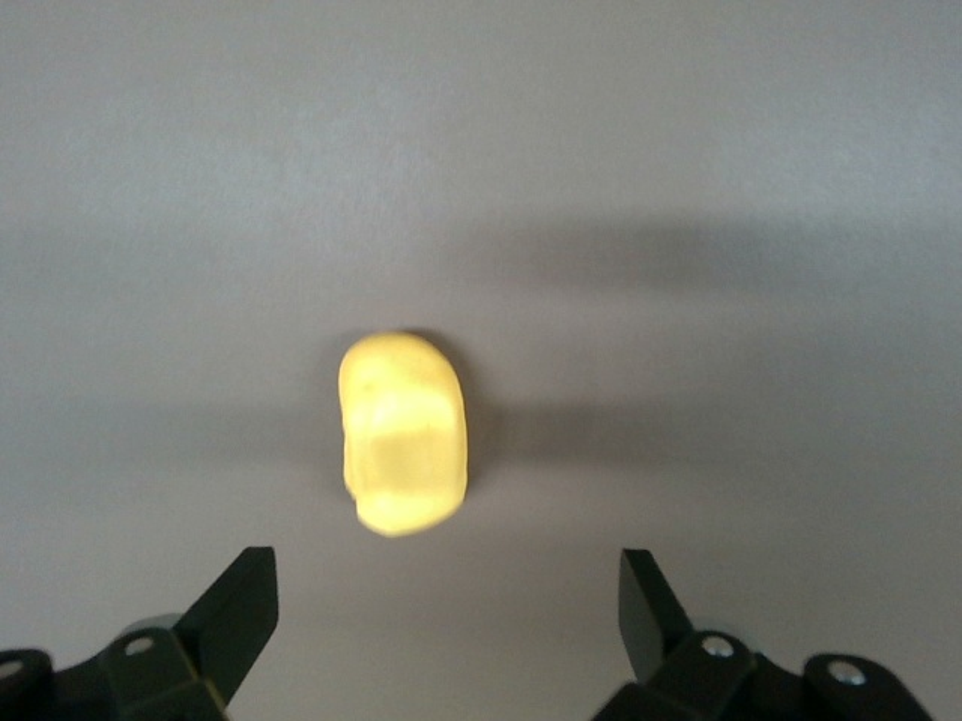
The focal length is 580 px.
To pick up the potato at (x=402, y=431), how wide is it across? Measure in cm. Just about 5.4 cm.
